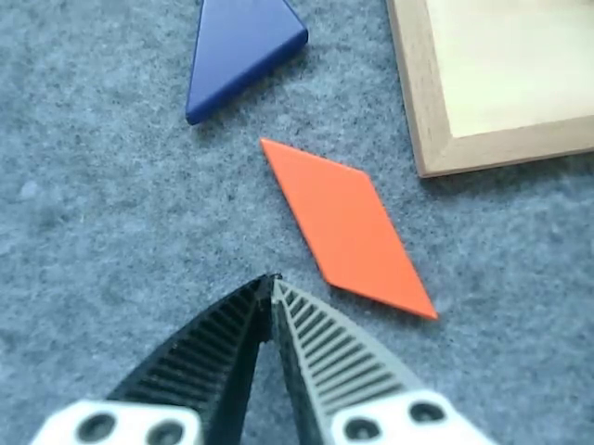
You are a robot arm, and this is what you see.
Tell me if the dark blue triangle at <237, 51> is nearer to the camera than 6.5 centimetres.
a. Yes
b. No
b
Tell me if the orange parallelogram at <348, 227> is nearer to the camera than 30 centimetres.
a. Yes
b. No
a
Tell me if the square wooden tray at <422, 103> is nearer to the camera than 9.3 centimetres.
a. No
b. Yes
a
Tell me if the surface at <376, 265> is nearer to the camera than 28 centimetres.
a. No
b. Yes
b
